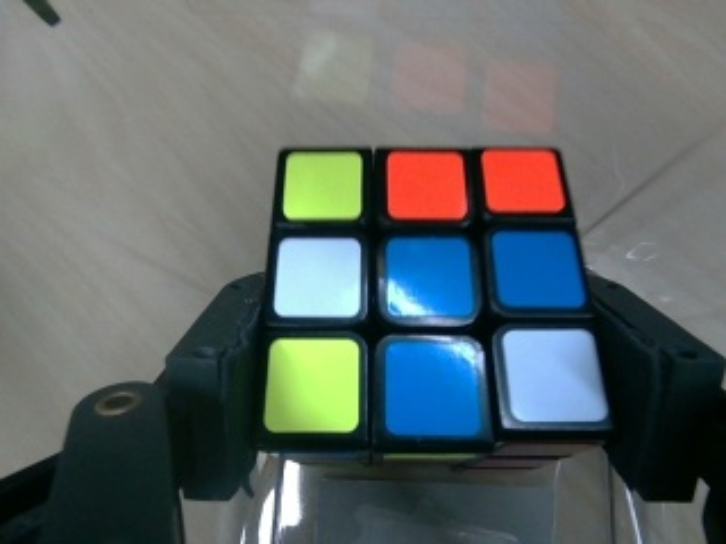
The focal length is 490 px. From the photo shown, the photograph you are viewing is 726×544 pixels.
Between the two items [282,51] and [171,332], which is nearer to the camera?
[171,332]

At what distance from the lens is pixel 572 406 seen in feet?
0.242

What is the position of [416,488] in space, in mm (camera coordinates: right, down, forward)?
(16, 64, 145)

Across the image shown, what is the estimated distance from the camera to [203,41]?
0.616 ft

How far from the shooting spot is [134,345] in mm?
165

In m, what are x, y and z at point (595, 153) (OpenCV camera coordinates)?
(0.081, -0.042, 0.170)

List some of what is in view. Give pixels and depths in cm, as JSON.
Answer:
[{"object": "scrambled puzzle cube", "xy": [429, 295], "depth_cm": 8.2}]

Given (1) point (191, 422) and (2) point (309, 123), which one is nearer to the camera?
(1) point (191, 422)

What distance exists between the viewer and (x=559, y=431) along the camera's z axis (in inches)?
2.85

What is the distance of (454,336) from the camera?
79 mm

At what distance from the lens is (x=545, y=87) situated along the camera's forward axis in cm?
17.6

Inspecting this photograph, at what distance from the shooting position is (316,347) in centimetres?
7.9

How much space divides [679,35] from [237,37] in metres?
0.165

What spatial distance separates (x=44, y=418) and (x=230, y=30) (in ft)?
0.498

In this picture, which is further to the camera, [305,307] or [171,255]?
[171,255]

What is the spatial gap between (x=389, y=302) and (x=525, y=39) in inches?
5.74

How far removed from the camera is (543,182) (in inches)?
3.52
